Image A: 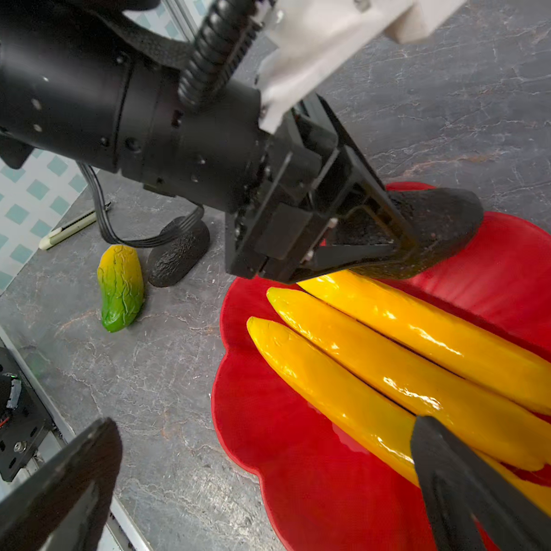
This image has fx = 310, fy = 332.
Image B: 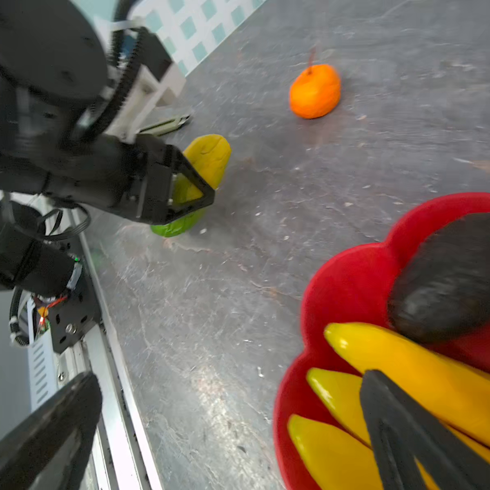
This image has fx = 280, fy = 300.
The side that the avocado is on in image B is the right.
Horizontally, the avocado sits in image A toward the left.
